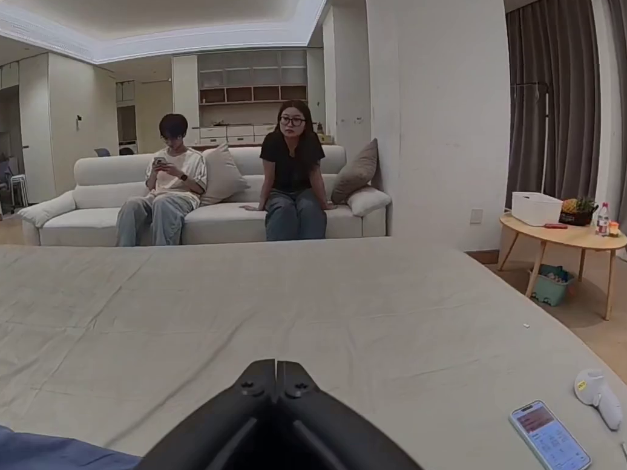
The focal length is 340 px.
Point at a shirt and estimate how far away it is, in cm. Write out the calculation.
Location: (290, 176)
Opposite edges: (261, 159), (315, 165)
Size in the image = sqrt((315 - 261)**2 + (165 - 159)**2) = 54 px
Actual size ~ 34.3 cm
Depth = focal length * actual size / size in the image = 340 * 34.3 / 54 = 216.0 cm
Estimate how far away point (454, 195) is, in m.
1.947
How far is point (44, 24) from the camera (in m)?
3.509
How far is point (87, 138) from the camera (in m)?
5.535
